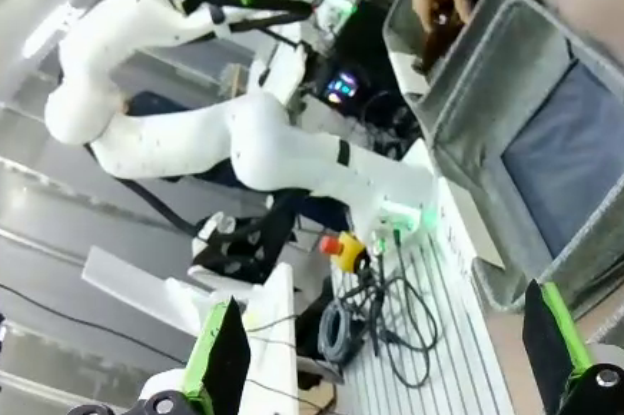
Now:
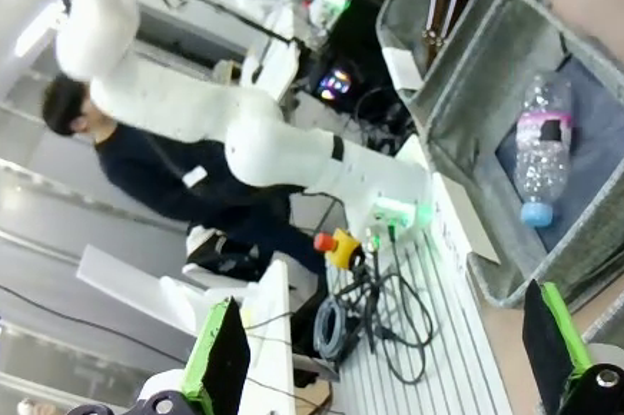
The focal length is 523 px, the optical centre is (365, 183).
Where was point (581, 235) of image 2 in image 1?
[586, 241]
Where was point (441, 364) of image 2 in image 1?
[445, 367]
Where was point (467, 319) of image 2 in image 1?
[471, 323]
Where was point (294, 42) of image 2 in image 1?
[301, 45]
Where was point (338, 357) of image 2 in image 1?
[342, 359]
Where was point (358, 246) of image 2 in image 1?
[363, 250]
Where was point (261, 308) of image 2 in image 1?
[265, 310]
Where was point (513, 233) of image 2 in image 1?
[518, 238]
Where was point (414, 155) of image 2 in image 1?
[420, 159]
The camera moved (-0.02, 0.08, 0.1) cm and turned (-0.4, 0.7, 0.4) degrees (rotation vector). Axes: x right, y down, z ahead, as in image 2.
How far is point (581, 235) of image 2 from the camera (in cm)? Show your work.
Same point in image 1: (586, 241)
Lens distortion: too large to triangulate
Estimated depth ~ 38.0 cm
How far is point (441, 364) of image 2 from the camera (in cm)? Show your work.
Same point in image 1: (445, 367)
Lens distortion: too large to triangulate
Estimated depth ~ 81.3 cm
